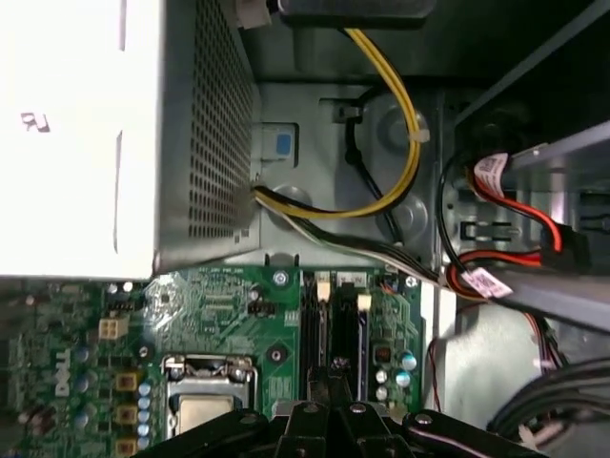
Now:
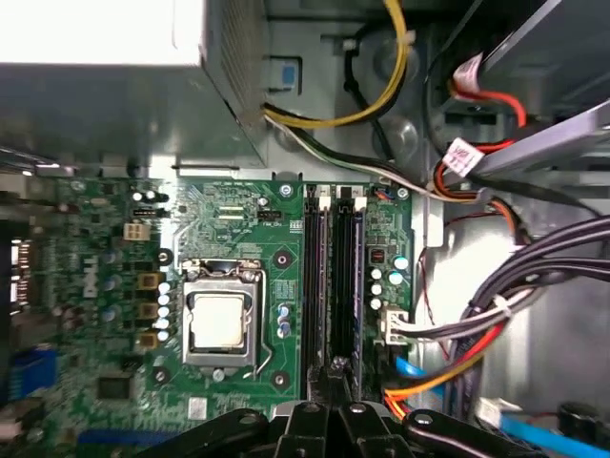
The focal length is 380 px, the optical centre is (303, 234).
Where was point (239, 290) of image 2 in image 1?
[228, 392]
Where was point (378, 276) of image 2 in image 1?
[384, 378]
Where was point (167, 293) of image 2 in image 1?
[148, 394]
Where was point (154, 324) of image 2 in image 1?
[134, 429]
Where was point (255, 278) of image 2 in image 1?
[246, 377]
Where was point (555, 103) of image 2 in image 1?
[584, 186]
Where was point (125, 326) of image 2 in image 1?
[101, 429]
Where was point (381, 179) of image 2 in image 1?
[387, 267]
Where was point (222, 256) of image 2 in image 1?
[209, 351]
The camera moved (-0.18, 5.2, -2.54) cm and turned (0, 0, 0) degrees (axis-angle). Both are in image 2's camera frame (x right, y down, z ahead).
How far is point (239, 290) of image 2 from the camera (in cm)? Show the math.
Same point in image 1: (228, 392)
Lens distortion: small
Corrected for the turn = (228, 392) rotated by (0, 0, 0) degrees = (228, 392)
Parallax in y = 392 - 290 = 102 px
Pixels from centre = 392 - 234 = 158 px
Depth = (focal length · move down - pixels from centre · move ahead) / parallax = (380 · 5.2 - 158 · (-2.54)) / 102 = (1976 - (-401.32)) / 102 = 2377.32 / 102 = 23.3 cm
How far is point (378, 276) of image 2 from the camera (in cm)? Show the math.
Same point in image 1: (384, 378)
Lens distortion: small
Corrected for the turn = (384, 378) rotated by (0, 0, 0) degrees = (384, 378)
Parallax in y = 378 - 276 = 102 px
Pixels from centre = 378 - 234 = 144 px
Depth = (focal length · move down - pixels from centre · move ahead) / parallax = (380 · 5.2 - 144 · (-2.54)) / 102 = (1976 - (-365.76)) / 102 = 2341.76 / 102 = 23.0 cm
